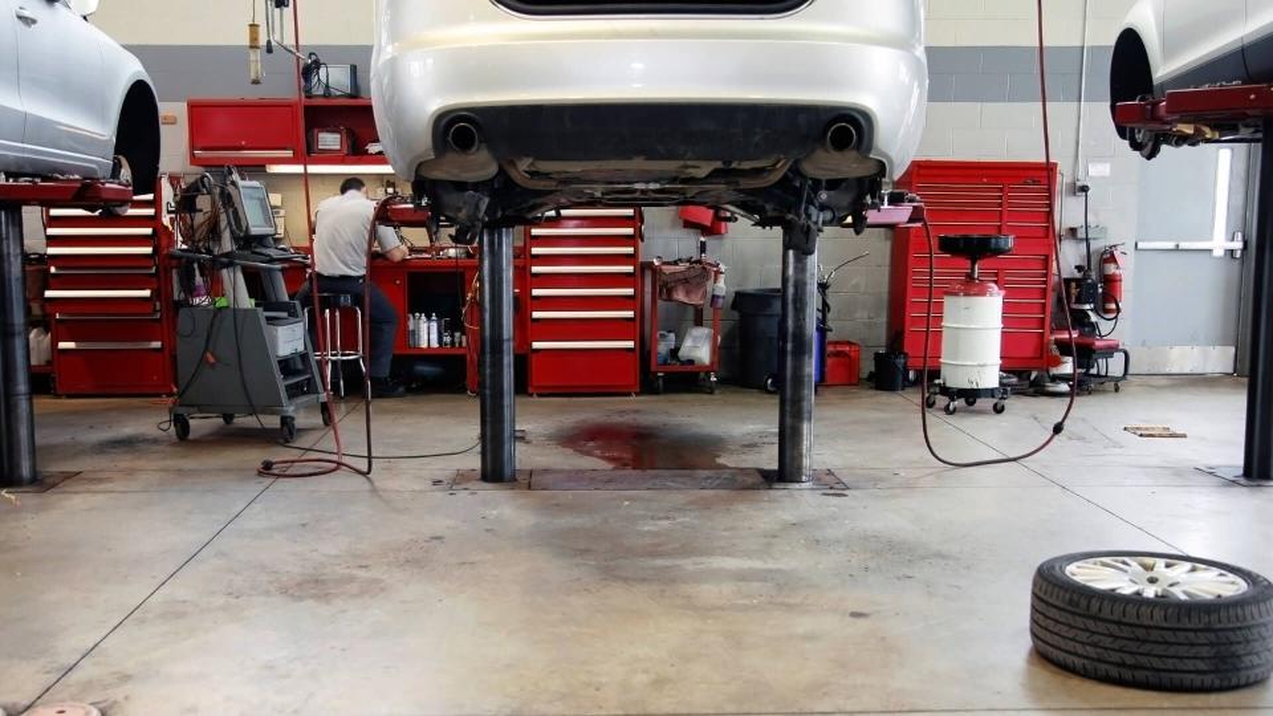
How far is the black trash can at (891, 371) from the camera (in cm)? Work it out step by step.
Edges: (891, 350), (891, 391)
Actual size ≈ 28.7 cm
Size in pixels = 391 - 350 = 41 px
Focal length ≈ 1030 px
Depth = focal length × actual size / size in pixels = 1030 × 28.7 / 41 = 721.0 cm
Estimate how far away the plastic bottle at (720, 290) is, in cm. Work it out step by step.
Edges: (723, 266), (716, 308)
Actual size ≈ 29.1 cm
Size in pixels = √((723 - 716)² + (308 - 266)²) = 43 px
Depth = focal length × actual size / size in pixels = 1030 × 29.1 / 43 = 697.0 cm
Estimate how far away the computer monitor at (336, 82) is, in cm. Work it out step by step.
Edges: (318, 81), (358, 81)
Actual size ≈ 27.9 cm
Size in pixels = 358 - 318 = 40 px
Depth = focal length × actual size / size in pixels = 1030 × 27.9 / 40 = 718.4 cm
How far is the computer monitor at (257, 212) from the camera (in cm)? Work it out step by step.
Edges: (242, 178), (260, 241)
Actual size ≈ 31.6 cm
Size in pixels = √((260 - 242)² + (241 - 178)²) = 66 px
Depth = focal length × actual size / size in pixels = 1030 × 31.6 / 66 = 493.2 cm
